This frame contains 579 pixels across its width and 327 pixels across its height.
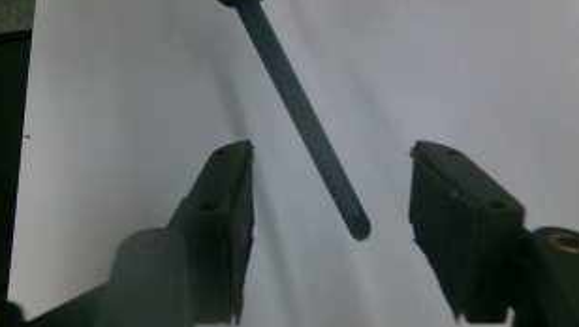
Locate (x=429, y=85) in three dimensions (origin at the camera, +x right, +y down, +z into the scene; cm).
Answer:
(6.6, -3.7, 18.9)

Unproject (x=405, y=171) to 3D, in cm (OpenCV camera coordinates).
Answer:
(5.0, 0.4, 17.5)

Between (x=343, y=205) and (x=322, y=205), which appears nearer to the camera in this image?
(x=343, y=205)

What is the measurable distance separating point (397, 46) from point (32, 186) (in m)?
0.180

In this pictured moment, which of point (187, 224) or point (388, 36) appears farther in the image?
point (388, 36)

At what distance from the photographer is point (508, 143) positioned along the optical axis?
0.177m

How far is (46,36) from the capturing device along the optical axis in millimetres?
208

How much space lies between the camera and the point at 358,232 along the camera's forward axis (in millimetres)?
96

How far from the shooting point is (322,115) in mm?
187

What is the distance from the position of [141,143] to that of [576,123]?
0.196 metres

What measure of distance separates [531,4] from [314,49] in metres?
0.114

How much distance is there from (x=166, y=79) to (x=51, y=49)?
64mm

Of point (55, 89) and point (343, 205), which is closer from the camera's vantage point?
point (343, 205)

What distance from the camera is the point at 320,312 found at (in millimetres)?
157

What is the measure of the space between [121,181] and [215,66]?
0.069 metres

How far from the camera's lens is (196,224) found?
7.4 cm

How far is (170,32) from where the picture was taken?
0.677ft

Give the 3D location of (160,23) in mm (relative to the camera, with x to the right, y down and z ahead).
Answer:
(-66, -72, 209)

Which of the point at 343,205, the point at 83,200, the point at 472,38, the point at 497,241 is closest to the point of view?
the point at 497,241

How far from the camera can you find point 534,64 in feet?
0.626

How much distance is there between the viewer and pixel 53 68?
20.1cm

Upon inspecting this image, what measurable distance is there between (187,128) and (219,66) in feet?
0.116

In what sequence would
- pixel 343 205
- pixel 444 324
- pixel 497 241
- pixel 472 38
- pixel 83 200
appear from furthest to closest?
pixel 472 38 > pixel 83 200 > pixel 444 324 > pixel 343 205 > pixel 497 241
